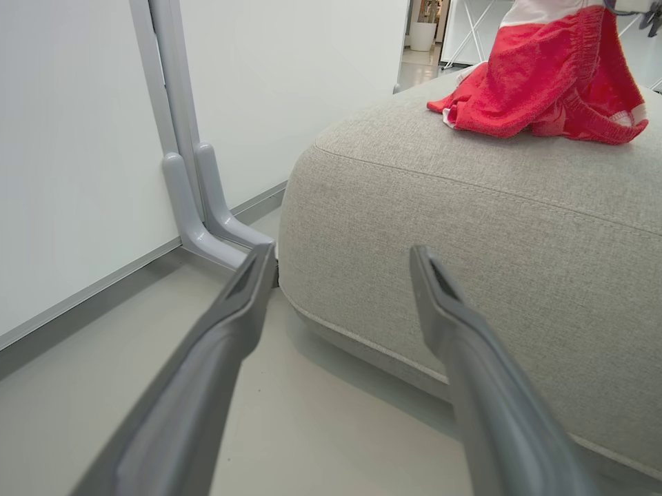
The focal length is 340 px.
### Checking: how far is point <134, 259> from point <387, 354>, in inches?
17.6 in

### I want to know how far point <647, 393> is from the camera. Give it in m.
0.267 m

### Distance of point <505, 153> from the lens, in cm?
30.6 cm

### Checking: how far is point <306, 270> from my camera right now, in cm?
40.6 cm

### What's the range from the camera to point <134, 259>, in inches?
22.5 in

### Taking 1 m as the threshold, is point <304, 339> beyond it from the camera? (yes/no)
no

